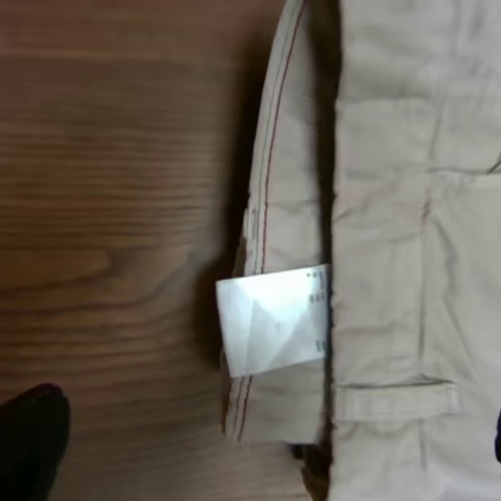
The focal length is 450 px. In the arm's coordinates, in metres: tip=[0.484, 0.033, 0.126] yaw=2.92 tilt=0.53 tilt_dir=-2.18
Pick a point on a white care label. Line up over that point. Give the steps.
White care label: at (276, 304)
Going straight down, the gripper lands at: (238, 347)
Gap right in the picture: about 0.014 m
Gap up in the picture: about 0.016 m
Picture right, in the arm's axes = (cos(yaw), sin(yaw)) = (cos(2.92), sin(2.92)) = (-0.976, 0.220)
Picture up, in the arm's axes = (-sin(yaw), cos(yaw)) = (-0.220, -0.976)
Move = gap right * picture right + gap up * picture up = 0.014 * (-0.976, 0.220) + 0.016 * (-0.220, -0.976) = (-0.017, -0.013) m
New position = tip + move = (0.484, 0.033) + (-0.017, -0.013) = (0.467, 0.020) m
Distance to move = sqrt((-0.017)^2 + (-0.013)^2) = 0.021 m
Lined up before moving (within 0.02 m)? 0.021 >= 0.02, so no
